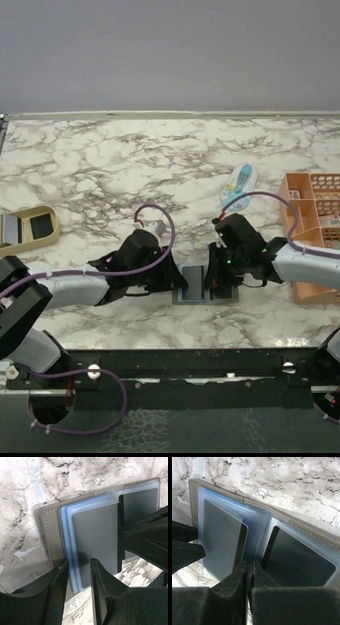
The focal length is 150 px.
Q: At what distance from the camera does the sleeves at [94, 540] appear? Measure in cm.
A: 15.7 cm
Q: At what distance from the camera does point [1, 520] appear? Measure in cm.
A: 11.1 cm
Q: At what distance from the camera does point [92, 528] appear? Measure in cm.
A: 15.1 cm
Q: At what distance from the camera does point [5, 525] appear? Measure in cm.
A: 11.3 cm
Q: At what distance from the camera does point [26, 497] appear? Measure in cm.
A: 11.7 cm
Q: At what distance from the camera does point [28, 528] appear? Measure in cm.
A: 12.4 cm
Q: How far away from the viewer does point [32, 537] sit? Measure in cm.
A: 12.8 cm
